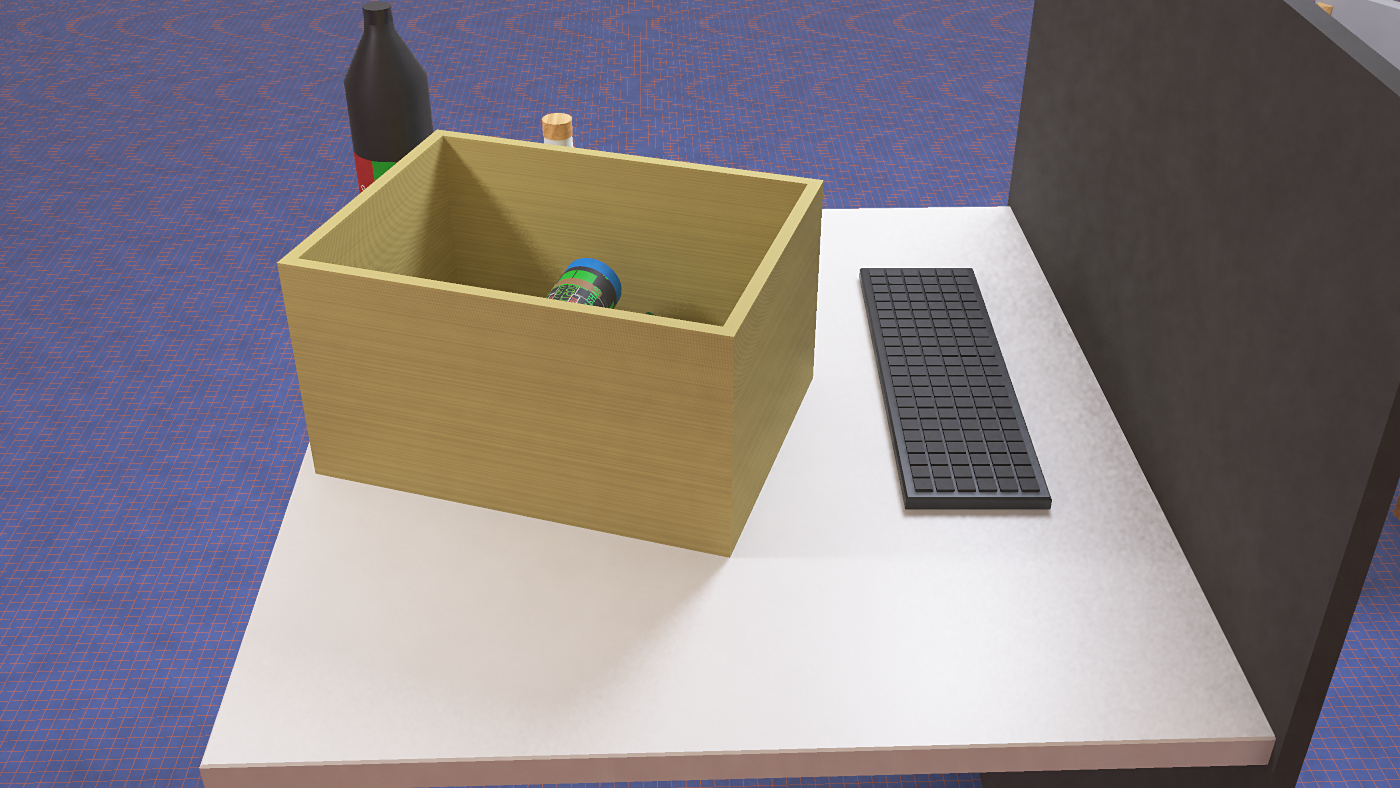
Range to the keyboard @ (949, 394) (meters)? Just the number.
1.40

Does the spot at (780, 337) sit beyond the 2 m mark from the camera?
no

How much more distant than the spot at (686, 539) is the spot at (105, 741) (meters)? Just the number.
0.85

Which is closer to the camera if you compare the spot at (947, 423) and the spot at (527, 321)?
spot at (527, 321)

